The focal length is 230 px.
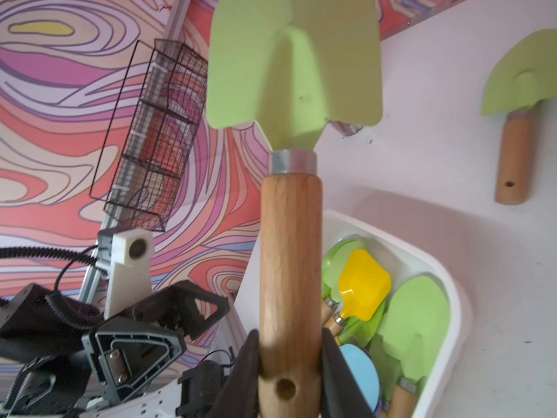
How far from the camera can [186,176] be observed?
662 mm

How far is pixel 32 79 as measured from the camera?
0.50 m

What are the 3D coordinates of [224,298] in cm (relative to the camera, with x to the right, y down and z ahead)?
(-6.5, 10.1, 28.5)

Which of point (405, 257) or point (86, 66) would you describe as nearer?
point (405, 257)

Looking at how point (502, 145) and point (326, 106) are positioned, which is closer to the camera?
point (326, 106)

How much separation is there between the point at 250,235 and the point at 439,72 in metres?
0.61

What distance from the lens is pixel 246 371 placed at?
71mm

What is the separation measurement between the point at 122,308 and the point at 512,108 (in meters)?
0.46

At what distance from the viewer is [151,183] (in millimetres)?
618

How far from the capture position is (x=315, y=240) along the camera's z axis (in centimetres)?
7.9

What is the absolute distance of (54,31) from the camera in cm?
49.9

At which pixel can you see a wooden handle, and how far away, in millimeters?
(291, 253), 77 millimeters

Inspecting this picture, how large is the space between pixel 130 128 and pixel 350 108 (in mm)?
624

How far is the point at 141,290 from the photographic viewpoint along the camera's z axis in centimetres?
27.3

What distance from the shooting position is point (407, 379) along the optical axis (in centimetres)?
25.4

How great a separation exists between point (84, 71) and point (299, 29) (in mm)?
656

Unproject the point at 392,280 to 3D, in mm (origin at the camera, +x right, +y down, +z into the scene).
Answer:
(154, 90, 309)

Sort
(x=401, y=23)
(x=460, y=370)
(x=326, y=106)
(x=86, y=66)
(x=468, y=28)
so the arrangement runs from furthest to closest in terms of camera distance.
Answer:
(x=86, y=66)
(x=401, y=23)
(x=468, y=28)
(x=460, y=370)
(x=326, y=106)
